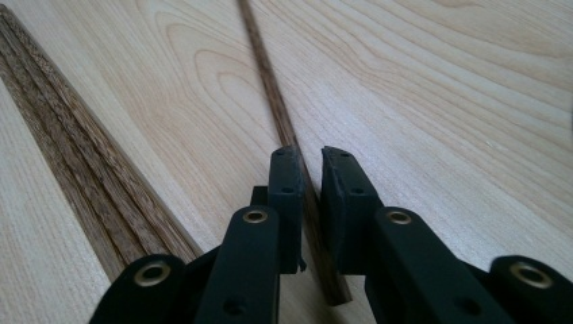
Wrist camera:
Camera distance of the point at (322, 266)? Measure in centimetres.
9.9
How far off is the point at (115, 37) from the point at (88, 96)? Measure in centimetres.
4.2
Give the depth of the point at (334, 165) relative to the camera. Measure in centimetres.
8.7
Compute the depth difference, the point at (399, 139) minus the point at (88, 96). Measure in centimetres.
-2.3
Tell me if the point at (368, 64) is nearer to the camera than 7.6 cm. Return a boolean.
False
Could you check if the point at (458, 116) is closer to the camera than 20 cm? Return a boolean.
True
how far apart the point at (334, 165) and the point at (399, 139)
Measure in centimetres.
4.7
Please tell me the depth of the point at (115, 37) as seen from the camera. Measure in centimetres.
16.3
